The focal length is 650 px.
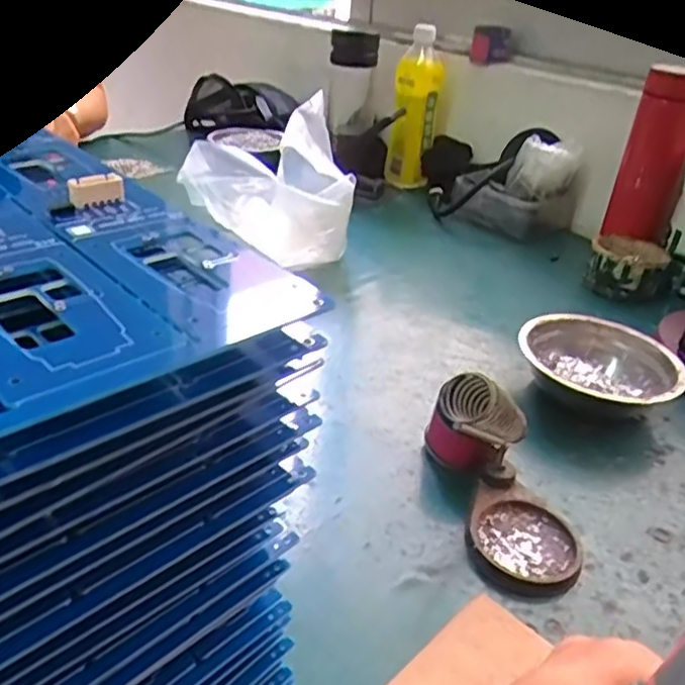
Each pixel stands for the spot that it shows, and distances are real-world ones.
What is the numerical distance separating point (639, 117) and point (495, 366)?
353mm

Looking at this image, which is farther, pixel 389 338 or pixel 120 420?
pixel 389 338

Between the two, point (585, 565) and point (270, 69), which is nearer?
point (585, 565)

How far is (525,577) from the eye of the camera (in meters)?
0.374

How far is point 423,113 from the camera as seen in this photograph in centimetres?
88.2

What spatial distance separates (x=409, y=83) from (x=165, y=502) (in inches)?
31.11

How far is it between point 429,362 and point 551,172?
327 millimetres

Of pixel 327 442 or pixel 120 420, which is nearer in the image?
pixel 120 420

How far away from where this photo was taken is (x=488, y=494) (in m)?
0.422

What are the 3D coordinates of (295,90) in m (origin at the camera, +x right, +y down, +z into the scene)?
(-0.074, -0.400, 1.029)

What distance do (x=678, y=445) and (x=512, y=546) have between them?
0.593 ft

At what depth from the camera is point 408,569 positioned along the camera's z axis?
1.240ft

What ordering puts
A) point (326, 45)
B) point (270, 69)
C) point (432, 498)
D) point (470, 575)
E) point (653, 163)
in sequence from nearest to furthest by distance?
point (470, 575) → point (432, 498) → point (653, 163) → point (326, 45) → point (270, 69)

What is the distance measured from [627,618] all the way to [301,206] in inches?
18.23

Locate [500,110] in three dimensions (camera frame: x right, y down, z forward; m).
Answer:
(0.224, -0.328, 0.918)

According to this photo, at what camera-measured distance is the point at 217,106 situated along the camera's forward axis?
3.568 ft

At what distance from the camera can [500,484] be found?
42.4 centimetres

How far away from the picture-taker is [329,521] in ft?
1.329

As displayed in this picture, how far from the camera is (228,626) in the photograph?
0.244 meters

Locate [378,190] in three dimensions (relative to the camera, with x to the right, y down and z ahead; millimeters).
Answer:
(49, -208, 889)

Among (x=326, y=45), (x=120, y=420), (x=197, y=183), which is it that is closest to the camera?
(x=120, y=420)

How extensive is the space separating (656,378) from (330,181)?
36.7 cm

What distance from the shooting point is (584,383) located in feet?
1.718
